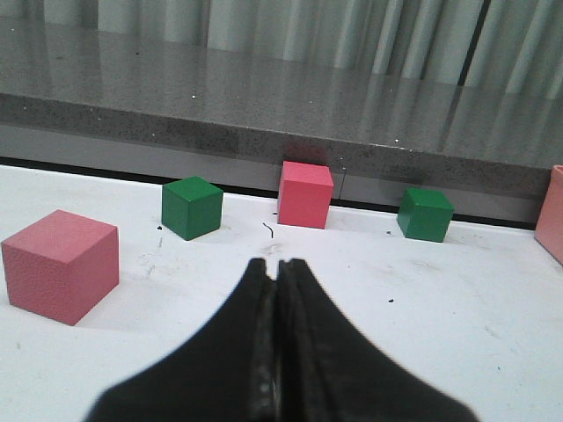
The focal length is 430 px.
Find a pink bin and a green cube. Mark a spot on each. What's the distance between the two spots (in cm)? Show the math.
Pink bin: at (550, 223), depth ≈ 55.2 cm
Green cube: at (192, 202), depth ≈ 44.5 cm
Gap across the image ≈ 43.3 cm
Depth gap = 55.2 - 44.5 = 10.7 cm
Straight-line distance = sqrt(gap across the image^2 + depth gap^2) = sqrt(43.3^2 + 10.7^2) = 44.6 cm
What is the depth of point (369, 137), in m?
0.58
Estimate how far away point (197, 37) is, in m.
1.13
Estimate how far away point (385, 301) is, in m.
0.42
